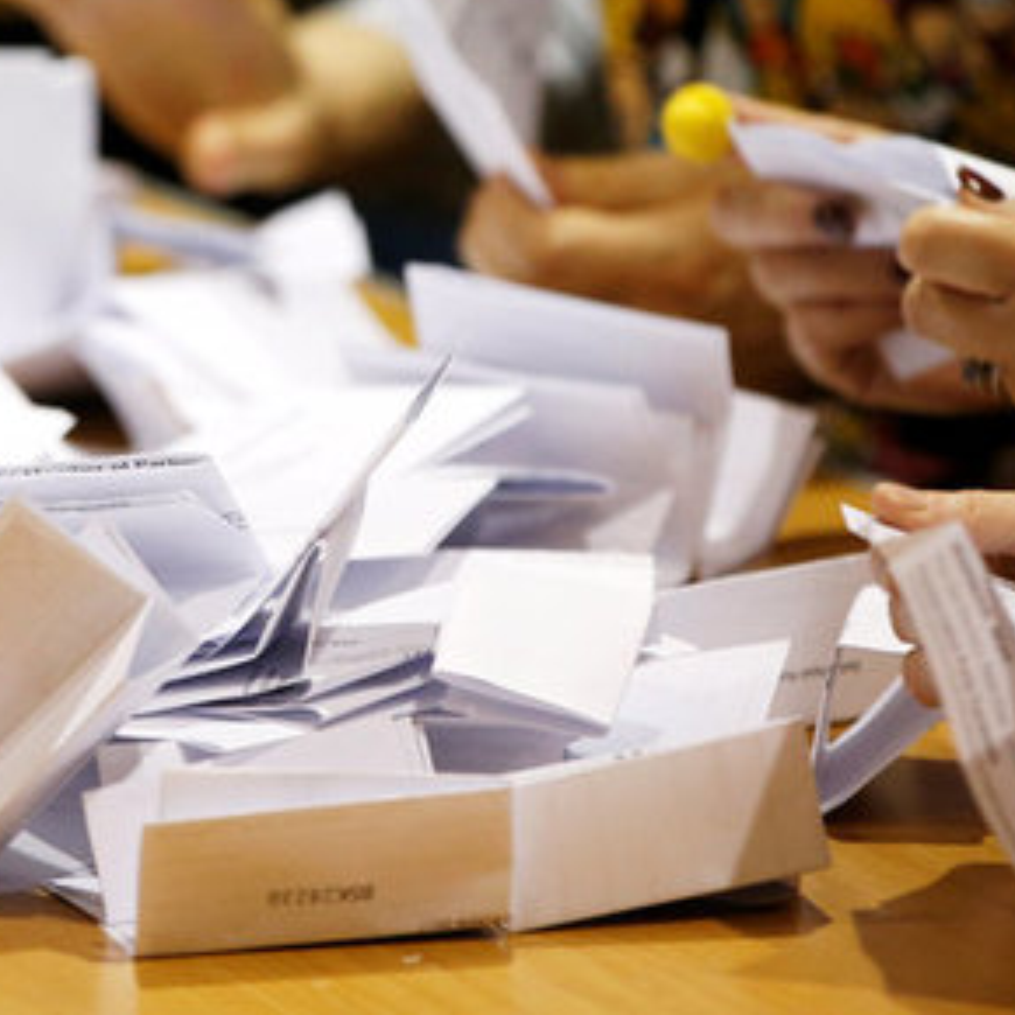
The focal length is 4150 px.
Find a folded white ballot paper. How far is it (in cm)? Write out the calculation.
Pixel: (442, 845)
Opposite edges: (106, 873), (813, 817)
Span in pixels = sqrt((813 - 106)**2 + (873 - 817)**2) = 709 px
True span ~ 19.0 cm
Distance from the camera = focal length * true span / span in pixels = 4150 * 19.0 / 709 = 111.2 cm
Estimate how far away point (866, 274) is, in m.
1.37
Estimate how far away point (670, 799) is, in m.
1.12
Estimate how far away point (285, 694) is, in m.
1.18
